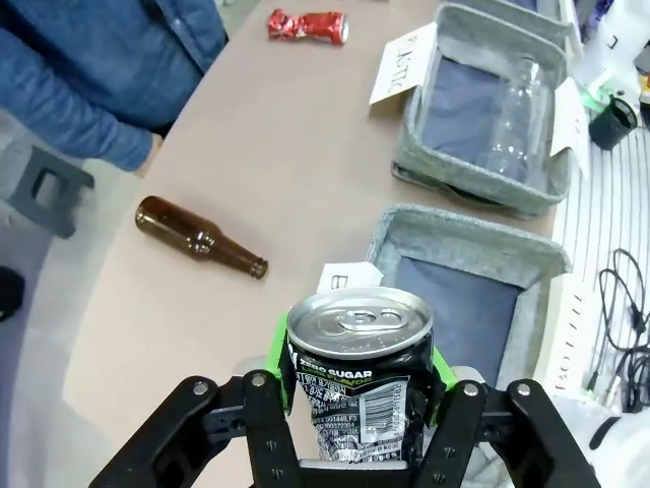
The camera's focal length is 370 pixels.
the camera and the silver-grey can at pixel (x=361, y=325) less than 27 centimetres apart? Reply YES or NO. YES
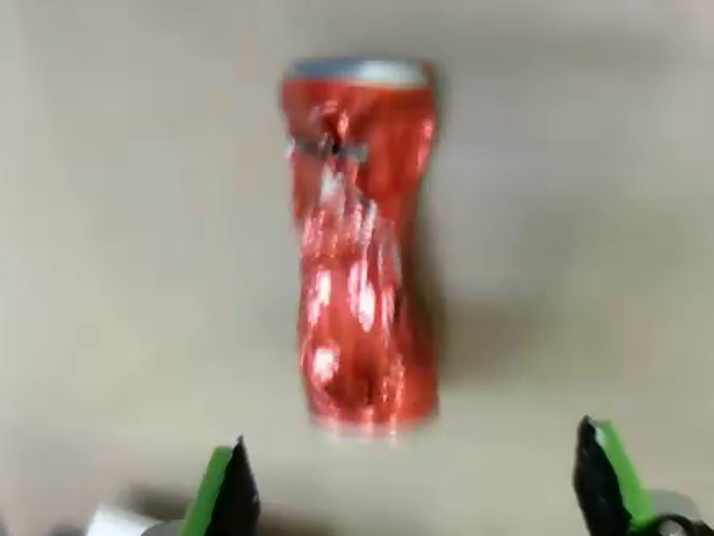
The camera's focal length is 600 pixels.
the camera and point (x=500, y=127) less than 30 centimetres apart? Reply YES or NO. YES
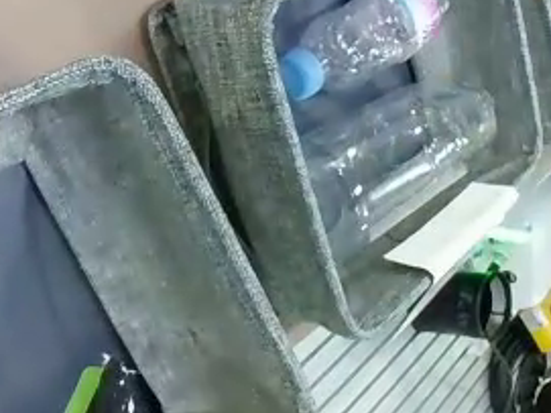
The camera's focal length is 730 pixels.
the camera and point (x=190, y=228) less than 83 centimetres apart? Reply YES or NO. YES
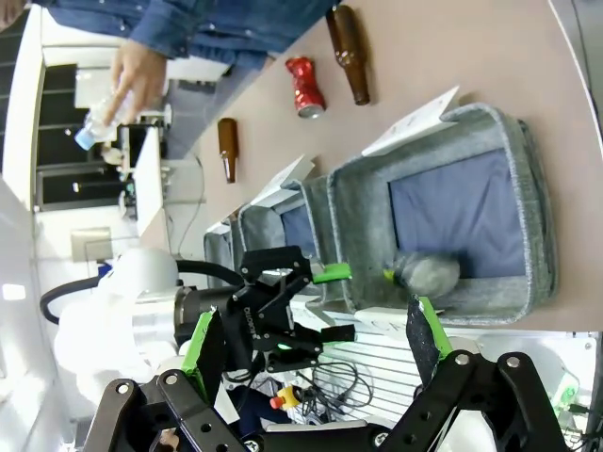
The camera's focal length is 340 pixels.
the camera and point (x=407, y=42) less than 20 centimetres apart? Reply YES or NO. NO
